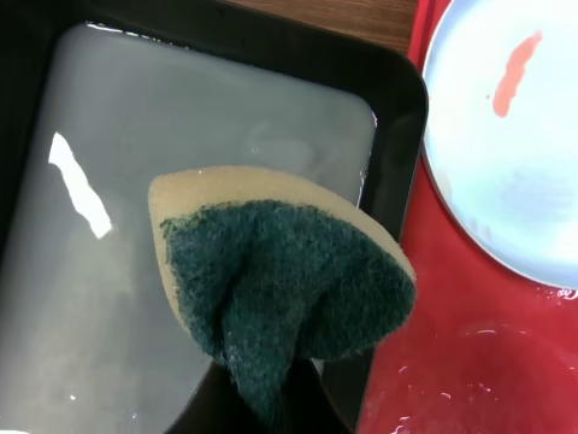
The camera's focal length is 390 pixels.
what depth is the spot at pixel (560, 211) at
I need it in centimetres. 23.0 cm
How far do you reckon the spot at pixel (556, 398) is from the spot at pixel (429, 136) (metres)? 0.167 m
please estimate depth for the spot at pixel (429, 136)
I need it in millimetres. 213 mm
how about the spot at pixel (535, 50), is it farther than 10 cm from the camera yep
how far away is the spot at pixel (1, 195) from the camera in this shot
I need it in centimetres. 17.4 cm
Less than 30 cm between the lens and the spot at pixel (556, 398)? yep
